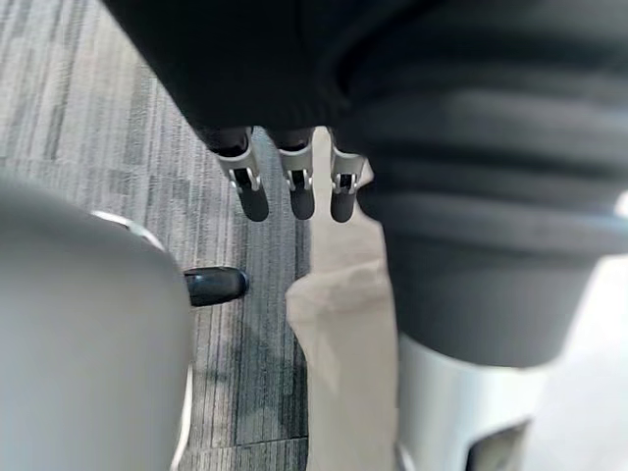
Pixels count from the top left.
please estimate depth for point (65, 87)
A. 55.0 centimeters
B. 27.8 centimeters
A
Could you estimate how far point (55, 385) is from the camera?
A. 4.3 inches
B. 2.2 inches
A
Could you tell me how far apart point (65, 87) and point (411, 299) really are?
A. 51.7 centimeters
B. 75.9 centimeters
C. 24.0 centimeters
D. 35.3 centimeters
B
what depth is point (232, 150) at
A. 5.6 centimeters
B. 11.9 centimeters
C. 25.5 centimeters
B
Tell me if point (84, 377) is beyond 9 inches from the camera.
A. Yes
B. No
B
